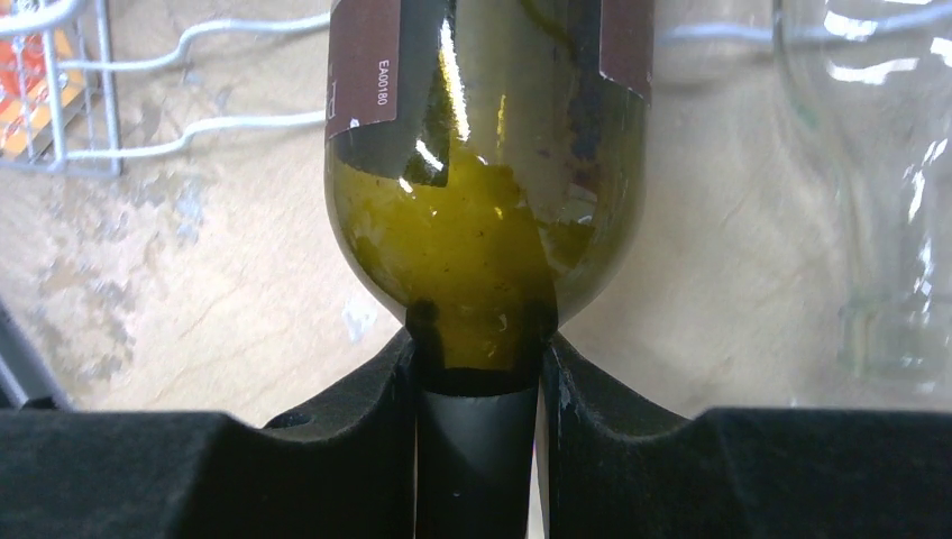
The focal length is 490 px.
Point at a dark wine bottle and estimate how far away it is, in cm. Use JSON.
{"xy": [484, 157], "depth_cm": 8.4}
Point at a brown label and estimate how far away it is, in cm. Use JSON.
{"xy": [372, 28], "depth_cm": 8.6}
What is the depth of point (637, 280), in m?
0.17
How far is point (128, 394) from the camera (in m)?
0.26
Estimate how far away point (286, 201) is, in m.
0.22
